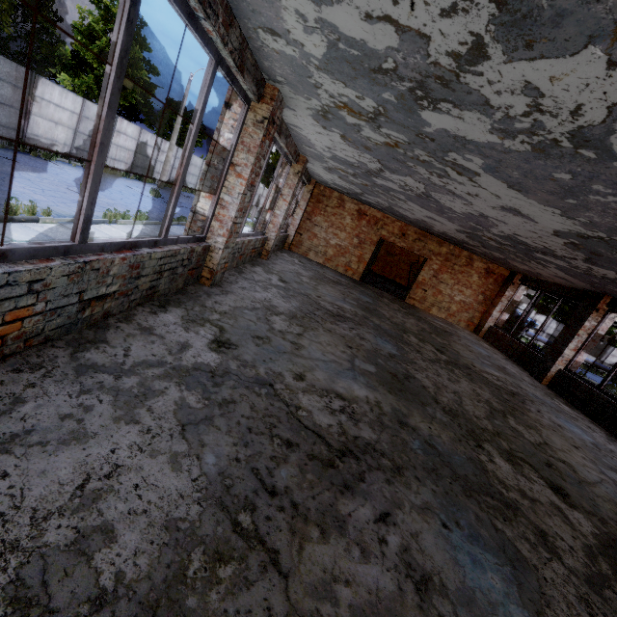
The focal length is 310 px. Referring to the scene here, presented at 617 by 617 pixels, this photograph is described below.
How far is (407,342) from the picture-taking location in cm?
752

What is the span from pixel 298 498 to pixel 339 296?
739 centimetres

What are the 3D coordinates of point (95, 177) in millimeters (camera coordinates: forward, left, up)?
(2418, 1666, 1024)

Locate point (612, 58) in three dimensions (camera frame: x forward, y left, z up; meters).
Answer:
(1.72, -1.69, 1.39)

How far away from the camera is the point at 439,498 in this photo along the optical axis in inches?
109

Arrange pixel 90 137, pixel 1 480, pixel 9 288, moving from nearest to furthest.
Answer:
1. pixel 1 480
2. pixel 9 288
3. pixel 90 137

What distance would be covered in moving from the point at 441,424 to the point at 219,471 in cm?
319

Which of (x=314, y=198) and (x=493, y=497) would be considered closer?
(x=493, y=497)

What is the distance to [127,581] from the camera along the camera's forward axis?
1.38m

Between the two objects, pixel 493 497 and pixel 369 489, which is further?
pixel 493 497

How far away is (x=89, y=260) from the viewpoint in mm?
2566

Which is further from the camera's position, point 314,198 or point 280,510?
point 314,198

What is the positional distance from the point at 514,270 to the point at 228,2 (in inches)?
553

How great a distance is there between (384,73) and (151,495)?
12.5 feet

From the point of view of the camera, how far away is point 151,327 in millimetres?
3379

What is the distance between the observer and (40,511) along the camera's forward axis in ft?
4.86

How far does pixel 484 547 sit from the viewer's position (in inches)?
96.7

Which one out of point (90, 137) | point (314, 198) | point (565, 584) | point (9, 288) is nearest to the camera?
point (9, 288)

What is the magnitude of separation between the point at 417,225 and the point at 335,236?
363 centimetres

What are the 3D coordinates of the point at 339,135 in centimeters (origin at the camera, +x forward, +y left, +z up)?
(538, -55, 302)

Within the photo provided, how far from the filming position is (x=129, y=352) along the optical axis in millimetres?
2834

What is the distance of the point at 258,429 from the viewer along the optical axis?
2613 millimetres

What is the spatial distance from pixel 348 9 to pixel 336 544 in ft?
12.1
